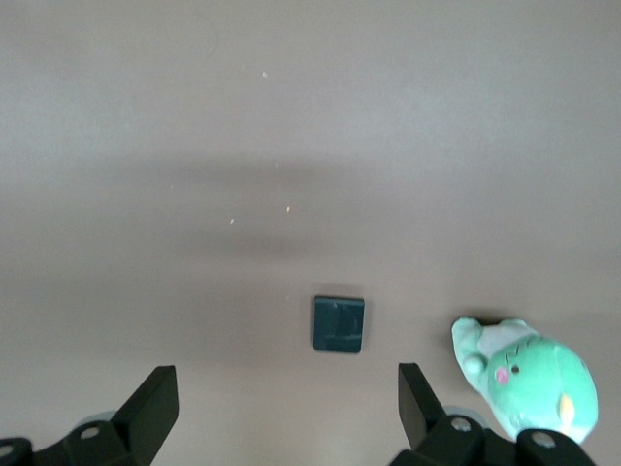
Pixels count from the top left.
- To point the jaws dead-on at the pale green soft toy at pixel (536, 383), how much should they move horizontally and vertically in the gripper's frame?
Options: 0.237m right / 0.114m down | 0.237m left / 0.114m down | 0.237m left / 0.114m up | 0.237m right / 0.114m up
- 0.237m right / 0.114m down
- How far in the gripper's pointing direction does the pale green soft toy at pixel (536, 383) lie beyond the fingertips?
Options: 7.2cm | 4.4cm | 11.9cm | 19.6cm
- 19.6cm
